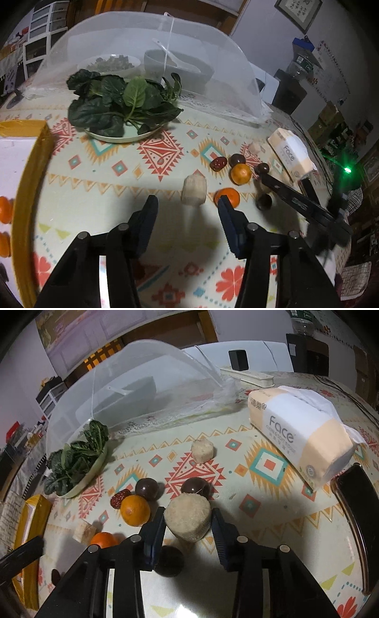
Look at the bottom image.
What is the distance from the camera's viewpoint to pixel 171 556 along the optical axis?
0.331 feet

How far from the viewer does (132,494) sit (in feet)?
0.604

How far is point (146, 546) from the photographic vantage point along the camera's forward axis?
0.074 meters

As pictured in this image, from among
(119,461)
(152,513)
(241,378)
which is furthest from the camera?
(241,378)

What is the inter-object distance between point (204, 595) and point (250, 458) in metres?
0.153

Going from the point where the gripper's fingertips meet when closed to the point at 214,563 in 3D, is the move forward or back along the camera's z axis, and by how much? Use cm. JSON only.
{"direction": "back", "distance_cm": 2.3}

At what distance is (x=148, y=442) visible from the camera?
250 mm

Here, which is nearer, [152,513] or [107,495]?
[152,513]

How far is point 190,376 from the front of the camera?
0.214 m

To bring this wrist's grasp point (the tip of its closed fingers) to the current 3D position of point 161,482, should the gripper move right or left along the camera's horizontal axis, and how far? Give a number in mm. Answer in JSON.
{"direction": "left", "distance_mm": 34}

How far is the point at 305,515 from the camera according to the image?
101mm

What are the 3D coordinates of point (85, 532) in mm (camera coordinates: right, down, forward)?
(-126, 73, 135)

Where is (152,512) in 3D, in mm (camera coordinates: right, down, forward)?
(-39, 44, 157)

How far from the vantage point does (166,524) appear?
0.110 m

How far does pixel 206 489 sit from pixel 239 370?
386 millimetres

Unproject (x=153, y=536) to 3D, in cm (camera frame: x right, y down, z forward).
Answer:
(-2.1, 3.8, 8.3)

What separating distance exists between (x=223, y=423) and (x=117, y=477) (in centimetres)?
19.3

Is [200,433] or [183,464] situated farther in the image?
[200,433]

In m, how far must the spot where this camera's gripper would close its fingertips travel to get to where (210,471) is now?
0.062

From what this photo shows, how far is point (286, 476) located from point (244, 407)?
166 millimetres

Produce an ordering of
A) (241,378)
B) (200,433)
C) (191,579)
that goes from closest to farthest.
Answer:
(191,579)
(200,433)
(241,378)

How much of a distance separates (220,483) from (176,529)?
0.075 meters

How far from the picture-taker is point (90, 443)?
0.748 ft

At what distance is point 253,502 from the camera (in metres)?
0.130

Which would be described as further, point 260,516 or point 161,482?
point 161,482

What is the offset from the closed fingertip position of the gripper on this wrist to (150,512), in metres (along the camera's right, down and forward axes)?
(-0.040, 0.003, 0.016)

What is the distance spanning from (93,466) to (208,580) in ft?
0.814
